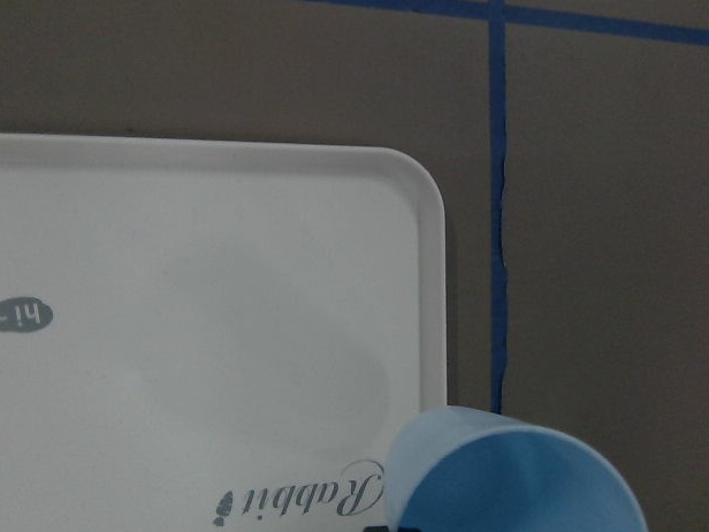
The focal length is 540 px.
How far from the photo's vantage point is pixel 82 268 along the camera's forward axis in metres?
0.253

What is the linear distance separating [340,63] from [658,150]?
0.650 feet

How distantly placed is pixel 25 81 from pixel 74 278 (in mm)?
96

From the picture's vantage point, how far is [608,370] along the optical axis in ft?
1.018

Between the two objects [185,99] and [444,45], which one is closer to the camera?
[185,99]

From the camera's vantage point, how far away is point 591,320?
0.309m

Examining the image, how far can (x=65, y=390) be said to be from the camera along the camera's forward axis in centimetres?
24.9

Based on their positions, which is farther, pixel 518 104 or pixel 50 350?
pixel 518 104

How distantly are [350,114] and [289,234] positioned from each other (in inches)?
2.82

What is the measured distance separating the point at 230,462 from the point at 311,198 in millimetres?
138

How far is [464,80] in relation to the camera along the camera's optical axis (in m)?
0.298

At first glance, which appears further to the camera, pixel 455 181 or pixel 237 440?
pixel 455 181

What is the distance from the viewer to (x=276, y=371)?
270mm

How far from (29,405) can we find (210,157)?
14.3 cm

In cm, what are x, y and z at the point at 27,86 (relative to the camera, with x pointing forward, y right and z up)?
(25.2, -15.4, 8.4)

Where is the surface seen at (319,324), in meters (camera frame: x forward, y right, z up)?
(0.276, -0.018, -0.030)

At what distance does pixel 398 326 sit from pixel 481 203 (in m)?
0.083

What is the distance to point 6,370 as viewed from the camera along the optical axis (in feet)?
0.802

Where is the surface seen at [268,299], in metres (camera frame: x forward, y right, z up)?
(0.271, -0.043, -0.017)

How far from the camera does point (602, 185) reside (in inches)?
12.33

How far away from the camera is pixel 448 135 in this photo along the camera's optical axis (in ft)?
0.967
